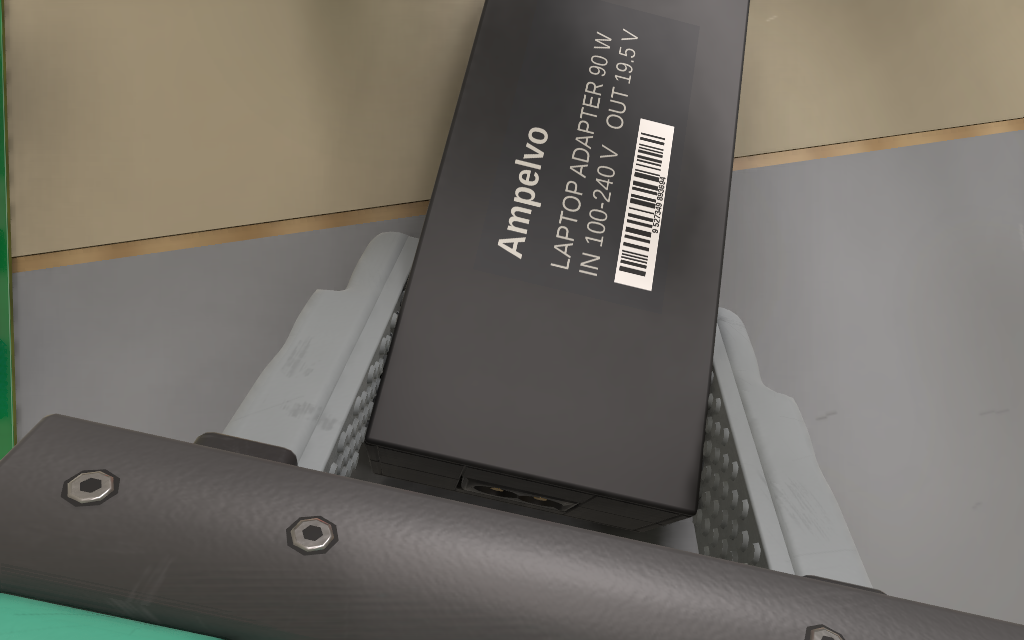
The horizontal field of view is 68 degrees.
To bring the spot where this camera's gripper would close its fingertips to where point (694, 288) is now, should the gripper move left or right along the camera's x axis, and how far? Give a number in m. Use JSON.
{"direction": "right", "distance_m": 0.026}

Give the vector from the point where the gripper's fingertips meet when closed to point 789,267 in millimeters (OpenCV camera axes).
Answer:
(62, -11, 26)

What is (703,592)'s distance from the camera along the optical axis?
0.245ft

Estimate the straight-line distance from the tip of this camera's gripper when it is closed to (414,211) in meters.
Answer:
0.044

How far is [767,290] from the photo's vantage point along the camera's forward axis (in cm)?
18.7

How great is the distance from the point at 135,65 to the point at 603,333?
0.136 m

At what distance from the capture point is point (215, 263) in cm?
17.0

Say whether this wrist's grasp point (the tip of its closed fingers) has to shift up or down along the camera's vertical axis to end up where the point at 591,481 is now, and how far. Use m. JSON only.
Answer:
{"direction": "down", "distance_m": 0.030}

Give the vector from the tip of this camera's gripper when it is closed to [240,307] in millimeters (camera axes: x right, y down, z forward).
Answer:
(-69, -1, 3)

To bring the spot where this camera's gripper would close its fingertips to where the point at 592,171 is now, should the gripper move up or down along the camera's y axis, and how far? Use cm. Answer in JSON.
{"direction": "up", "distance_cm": 2.7}

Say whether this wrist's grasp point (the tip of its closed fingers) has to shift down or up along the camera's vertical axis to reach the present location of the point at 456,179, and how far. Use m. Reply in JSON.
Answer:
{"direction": "up", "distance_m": 0.025}

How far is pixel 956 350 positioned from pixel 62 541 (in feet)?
0.636

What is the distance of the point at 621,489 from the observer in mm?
128

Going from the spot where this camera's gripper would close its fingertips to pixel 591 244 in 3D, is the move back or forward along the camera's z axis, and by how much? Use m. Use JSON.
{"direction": "back", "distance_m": 0.021}

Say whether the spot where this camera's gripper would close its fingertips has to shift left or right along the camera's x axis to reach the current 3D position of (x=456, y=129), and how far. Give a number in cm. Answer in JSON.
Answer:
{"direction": "left", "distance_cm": 1.9}

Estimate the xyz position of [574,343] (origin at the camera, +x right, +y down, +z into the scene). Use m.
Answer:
(0.011, 0.004, 0.136)

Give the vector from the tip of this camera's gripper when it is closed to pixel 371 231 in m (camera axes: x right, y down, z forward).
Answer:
(-0.042, -0.019, 0.014)

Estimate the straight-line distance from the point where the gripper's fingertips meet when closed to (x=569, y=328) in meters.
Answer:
0.028

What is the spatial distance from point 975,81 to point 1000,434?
10.7 cm

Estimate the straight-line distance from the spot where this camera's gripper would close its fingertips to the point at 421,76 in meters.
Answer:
0.076
